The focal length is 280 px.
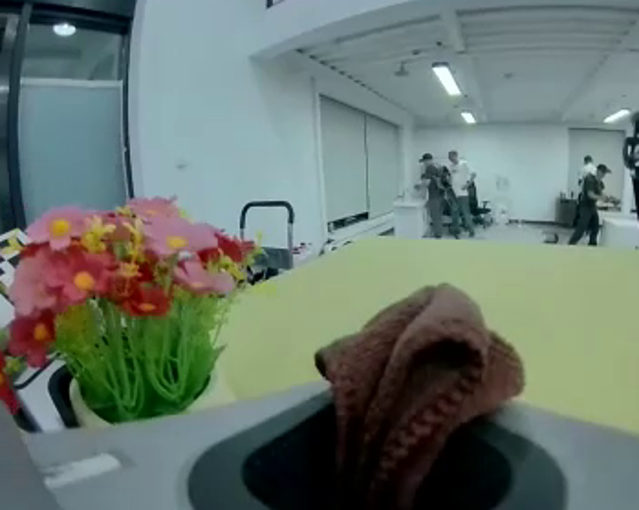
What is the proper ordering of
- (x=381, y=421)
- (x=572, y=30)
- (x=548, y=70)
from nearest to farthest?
1. (x=381, y=421)
2. (x=572, y=30)
3. (x=548, y=70)

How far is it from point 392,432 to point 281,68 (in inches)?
147.84

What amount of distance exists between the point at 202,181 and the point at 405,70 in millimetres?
2589

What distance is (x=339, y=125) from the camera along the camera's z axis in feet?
14.28

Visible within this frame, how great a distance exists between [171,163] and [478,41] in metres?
3.49

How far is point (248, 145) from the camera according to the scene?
9.417 ft

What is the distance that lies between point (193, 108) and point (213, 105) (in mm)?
226

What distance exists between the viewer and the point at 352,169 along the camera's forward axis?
15.851ft

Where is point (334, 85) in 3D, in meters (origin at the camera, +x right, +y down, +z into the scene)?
(0.134, -2.573, 3.806)

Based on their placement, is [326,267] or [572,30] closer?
[326,267]

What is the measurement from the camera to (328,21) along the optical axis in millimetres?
2027

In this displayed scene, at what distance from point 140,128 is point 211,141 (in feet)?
2.23

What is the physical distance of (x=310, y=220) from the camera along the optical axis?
12.477 ft

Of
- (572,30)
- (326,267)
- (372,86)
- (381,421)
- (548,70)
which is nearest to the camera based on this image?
(381,421)

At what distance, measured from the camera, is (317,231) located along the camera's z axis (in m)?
3.95

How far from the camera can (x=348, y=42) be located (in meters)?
2.75

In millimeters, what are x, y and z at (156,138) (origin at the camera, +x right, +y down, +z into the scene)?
(-1378, -935, 2118)

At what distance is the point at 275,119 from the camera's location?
310.7 centimetres

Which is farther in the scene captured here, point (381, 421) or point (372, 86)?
point (372, 86)

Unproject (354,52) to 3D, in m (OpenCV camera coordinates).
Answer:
(0.338, -2.588, 3.029)

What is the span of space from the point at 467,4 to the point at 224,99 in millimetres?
2375

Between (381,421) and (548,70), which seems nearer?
(381,421)

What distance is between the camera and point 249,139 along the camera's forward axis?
9.421 feet
